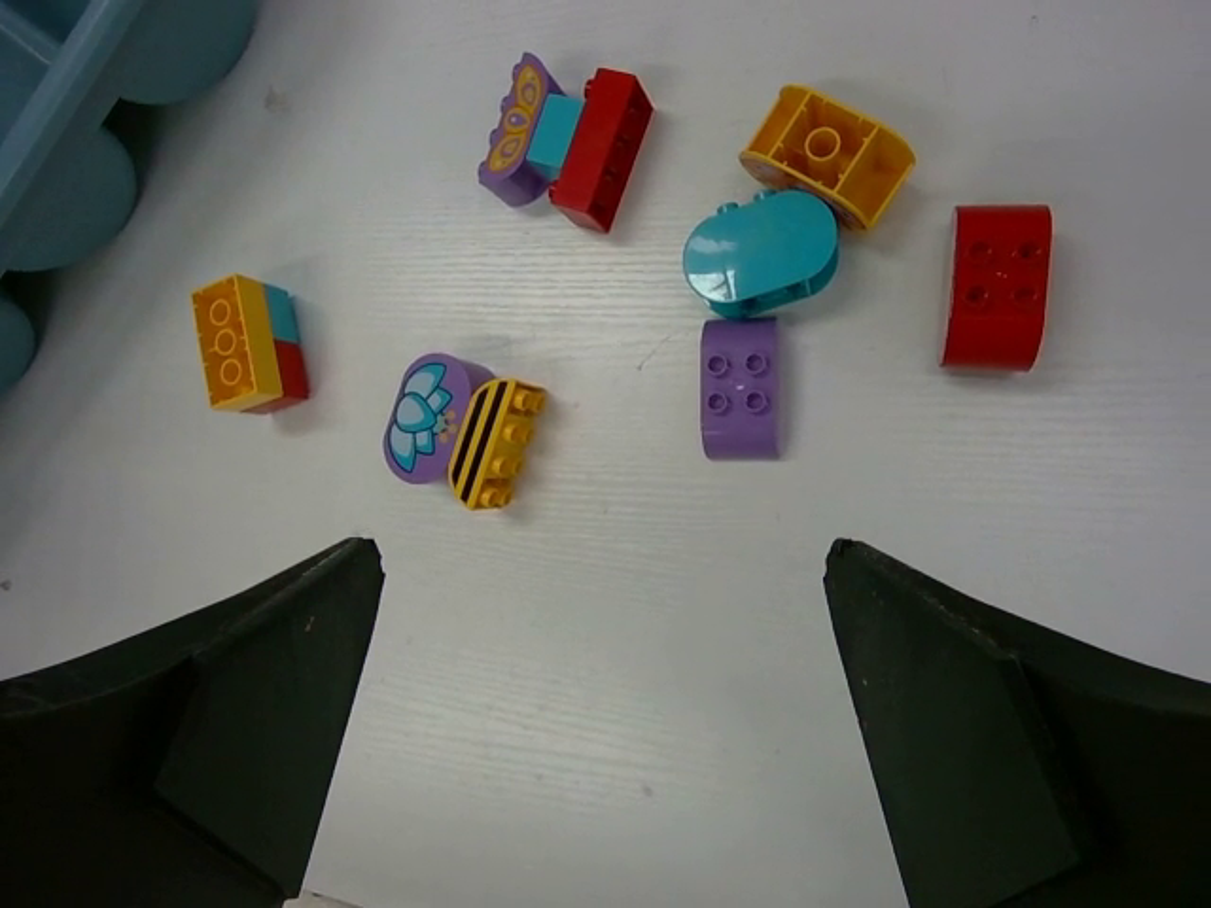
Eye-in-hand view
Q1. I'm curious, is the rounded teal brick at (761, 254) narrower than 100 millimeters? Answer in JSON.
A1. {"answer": true}

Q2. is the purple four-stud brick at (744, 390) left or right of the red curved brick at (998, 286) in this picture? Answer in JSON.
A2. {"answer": "left"}

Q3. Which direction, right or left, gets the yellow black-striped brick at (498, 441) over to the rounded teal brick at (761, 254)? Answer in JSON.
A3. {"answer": "right"}

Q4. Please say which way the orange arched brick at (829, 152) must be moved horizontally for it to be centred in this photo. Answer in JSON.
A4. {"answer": "left"}

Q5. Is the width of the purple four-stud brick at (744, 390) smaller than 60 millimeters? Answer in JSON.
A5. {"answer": true}

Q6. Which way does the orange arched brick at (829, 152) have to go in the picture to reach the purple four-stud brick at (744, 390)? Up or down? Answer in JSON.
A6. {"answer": "down"}

